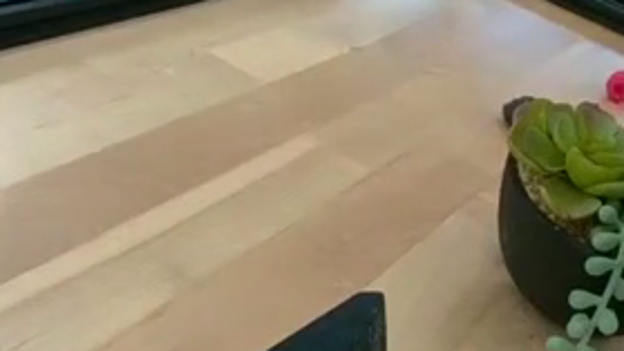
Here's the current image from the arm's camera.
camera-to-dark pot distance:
28 cm
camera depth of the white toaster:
White toaster not visible
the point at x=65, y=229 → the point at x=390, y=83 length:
23 cm
